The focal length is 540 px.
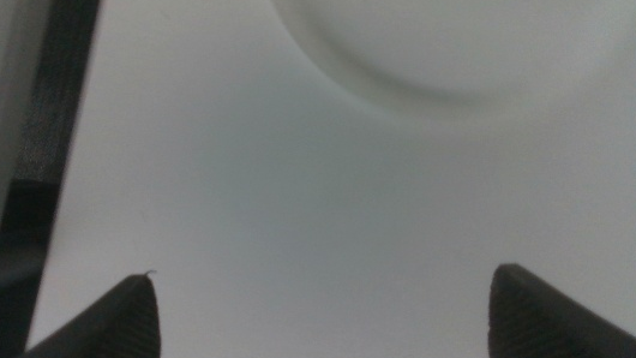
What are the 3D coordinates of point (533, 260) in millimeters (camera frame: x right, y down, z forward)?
(103, 39, 263)

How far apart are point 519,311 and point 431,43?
0.182 metres

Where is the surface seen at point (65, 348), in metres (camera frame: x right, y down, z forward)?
(-0.039, 0.026, 0.084)

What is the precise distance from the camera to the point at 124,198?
0.883ft

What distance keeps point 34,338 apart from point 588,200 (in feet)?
0.919

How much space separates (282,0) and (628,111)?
0.173 meters

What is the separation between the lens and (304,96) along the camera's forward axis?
266 millimetres

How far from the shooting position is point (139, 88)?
0.882 feet

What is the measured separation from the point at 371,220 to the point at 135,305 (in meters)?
0.174

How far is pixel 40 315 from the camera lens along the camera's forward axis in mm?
271

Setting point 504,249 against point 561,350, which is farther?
point 504,249

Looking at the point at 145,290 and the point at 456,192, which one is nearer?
the point at 145,290

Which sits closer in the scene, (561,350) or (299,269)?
(561,350)

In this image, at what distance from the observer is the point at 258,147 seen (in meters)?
0.267

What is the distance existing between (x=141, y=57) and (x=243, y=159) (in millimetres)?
72

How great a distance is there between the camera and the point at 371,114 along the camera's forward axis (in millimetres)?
265

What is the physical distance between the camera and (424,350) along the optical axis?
26.5cm

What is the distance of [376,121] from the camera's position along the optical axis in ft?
0.868

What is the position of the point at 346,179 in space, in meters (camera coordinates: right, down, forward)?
(0.014, 0.000, 0.266)

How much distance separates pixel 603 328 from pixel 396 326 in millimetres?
184

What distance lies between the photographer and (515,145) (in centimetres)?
26.3
